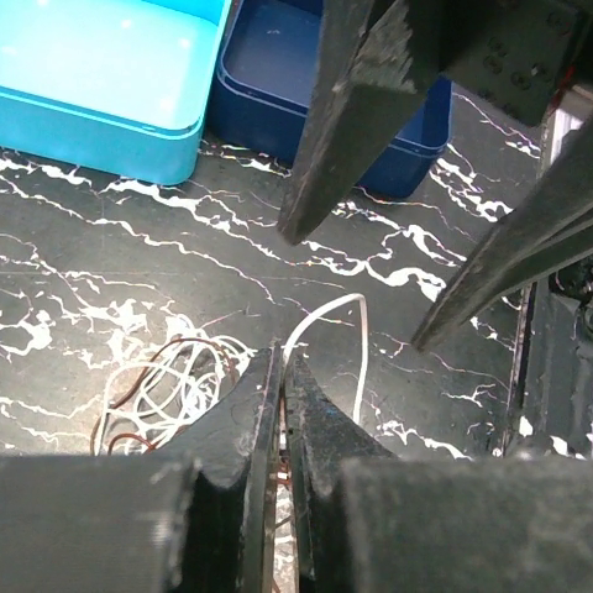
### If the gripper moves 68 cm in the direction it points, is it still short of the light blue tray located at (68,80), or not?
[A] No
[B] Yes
[A] No

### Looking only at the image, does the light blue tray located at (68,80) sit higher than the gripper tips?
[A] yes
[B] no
[A] yes

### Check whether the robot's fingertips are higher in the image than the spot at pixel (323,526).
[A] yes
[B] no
[A] yes

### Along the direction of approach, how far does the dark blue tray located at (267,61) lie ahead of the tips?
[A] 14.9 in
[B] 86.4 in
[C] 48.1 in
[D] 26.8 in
[A] 14.9 in

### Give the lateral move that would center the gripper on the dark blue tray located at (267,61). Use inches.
0.7 in left

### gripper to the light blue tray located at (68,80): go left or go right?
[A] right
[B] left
[B] left

